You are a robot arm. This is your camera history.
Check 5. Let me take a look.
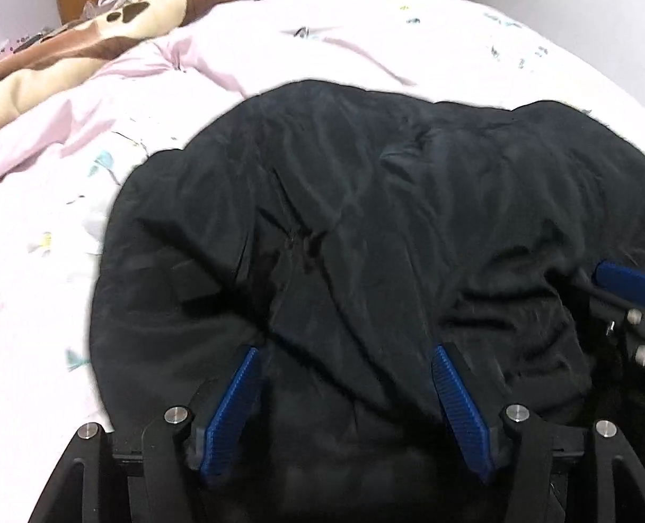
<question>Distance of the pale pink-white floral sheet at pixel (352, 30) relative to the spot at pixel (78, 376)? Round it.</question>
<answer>60 cm.</answer>
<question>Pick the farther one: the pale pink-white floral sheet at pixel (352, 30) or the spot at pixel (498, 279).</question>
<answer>The pale pink-white floral sheet at pixel (352, 30).</answer>
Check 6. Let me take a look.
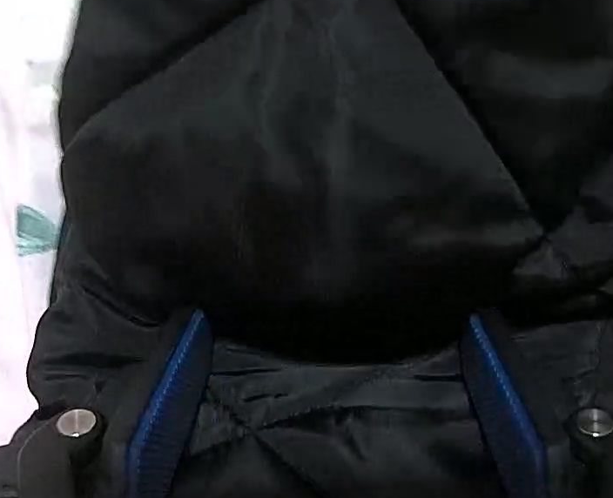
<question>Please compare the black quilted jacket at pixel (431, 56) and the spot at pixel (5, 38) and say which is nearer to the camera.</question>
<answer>The black quilted jacket at pixel (431, 56).</answer>
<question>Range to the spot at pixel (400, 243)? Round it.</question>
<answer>11 cm.</answer>
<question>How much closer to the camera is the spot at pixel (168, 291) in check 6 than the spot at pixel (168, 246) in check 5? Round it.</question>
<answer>4 cm.</answer>
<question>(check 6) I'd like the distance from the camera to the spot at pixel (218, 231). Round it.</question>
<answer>11 cm.</answer>
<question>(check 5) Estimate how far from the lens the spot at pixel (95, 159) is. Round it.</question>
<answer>25 cm.</answer>
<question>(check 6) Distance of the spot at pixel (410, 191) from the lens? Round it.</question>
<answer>10 cm.</answer>
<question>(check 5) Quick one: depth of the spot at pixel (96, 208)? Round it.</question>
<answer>22 cm.</answer>
